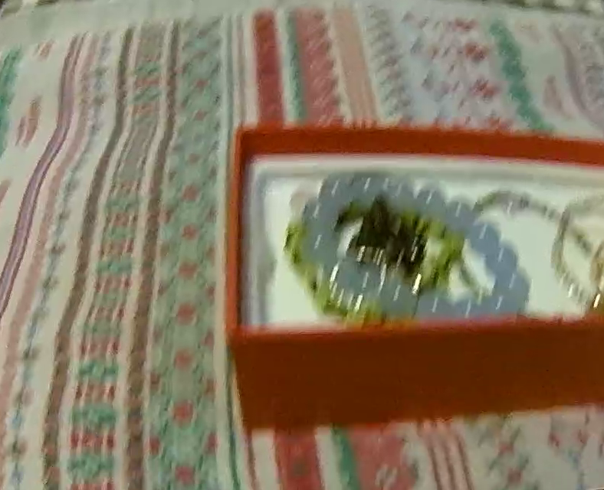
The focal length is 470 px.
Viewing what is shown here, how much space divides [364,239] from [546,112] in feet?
0.589

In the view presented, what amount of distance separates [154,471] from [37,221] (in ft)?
0.496

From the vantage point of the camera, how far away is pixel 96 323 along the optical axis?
0.680 feet

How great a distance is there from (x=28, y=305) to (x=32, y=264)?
2.6 centimetres

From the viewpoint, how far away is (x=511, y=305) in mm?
170

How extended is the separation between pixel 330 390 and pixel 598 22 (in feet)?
1.146

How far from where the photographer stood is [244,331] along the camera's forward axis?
140 millimetres

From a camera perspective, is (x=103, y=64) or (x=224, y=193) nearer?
(x=224, y=193)

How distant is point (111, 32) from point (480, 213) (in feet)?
0.883

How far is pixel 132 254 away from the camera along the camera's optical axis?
0.229 meters

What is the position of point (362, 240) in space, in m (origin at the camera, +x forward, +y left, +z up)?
(0.184, -0.021, 0.002)

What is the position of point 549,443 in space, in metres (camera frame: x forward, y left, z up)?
(0.172, -0.090, -0.070)

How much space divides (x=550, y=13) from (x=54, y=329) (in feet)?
1.224

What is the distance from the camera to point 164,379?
191mm

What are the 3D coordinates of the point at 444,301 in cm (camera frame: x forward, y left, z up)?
(17.1, -4.6, -1.8)

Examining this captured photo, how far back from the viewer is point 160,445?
178 mm

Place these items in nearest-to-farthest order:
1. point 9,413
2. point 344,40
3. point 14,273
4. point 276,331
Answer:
point 276,331
point 9,413
point 14,273
point 344,40

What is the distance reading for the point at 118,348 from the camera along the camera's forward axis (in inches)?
7.84

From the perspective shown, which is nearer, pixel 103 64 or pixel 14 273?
pixel 14 273

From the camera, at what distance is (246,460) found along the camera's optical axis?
0.561 feet

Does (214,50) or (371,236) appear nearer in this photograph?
(371,236)

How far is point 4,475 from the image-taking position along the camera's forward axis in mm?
166

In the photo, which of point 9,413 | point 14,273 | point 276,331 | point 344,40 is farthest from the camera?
point 344,40
